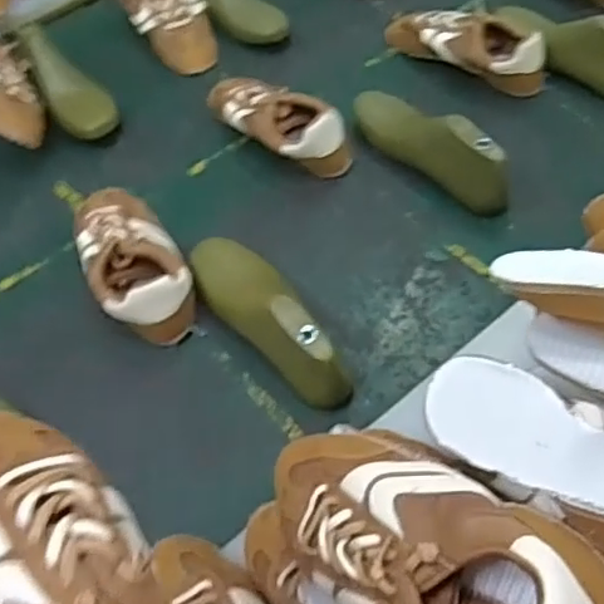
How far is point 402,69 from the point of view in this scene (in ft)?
3.207

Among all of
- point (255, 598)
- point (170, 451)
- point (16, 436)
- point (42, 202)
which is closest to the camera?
point (16, 436)

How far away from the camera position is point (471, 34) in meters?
0.926

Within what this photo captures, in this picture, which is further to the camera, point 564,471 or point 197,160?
point 197,160

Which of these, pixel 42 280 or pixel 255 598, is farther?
pixel 42 280

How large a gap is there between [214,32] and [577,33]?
49.7 cm

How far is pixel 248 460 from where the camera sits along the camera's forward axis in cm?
67.6

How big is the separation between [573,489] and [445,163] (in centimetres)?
47.6

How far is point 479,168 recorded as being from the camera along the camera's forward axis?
0.768m

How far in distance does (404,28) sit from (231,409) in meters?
0.601

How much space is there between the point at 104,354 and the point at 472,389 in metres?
0.397

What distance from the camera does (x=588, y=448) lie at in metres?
0.409

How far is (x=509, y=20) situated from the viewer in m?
0.942

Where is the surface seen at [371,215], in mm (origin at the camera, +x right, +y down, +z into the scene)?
(79, -98, 816)

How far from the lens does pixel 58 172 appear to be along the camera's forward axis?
0.916 metres

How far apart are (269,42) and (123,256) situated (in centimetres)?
43.9

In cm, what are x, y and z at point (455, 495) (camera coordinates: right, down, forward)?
(8.6, 10.9, 40.4)

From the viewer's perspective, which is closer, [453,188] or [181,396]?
[181,396]

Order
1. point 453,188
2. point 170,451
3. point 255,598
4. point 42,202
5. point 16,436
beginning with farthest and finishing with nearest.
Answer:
point 42,202 > point 453,188 > point 170,451 > point 255,598 > point 16,436

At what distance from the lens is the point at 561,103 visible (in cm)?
90.6

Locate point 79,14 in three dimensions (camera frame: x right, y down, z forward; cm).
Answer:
(-33.3, -43.2, 110.1)

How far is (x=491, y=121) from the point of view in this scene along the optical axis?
0.917m

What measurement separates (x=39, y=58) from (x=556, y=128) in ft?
2.186
